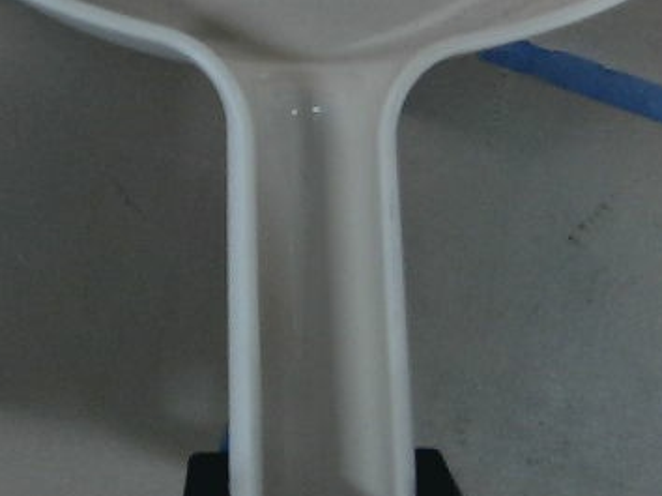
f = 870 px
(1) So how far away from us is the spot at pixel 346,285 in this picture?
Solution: About 15.2cm
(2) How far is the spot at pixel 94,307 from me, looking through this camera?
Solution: About 22.9cm
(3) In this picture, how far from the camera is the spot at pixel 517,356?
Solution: About 25.1cm
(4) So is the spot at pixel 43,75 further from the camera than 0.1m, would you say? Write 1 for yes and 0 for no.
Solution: 1
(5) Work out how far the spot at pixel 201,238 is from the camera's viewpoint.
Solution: About 23.2cm
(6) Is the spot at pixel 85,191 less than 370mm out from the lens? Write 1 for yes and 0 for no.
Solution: 1
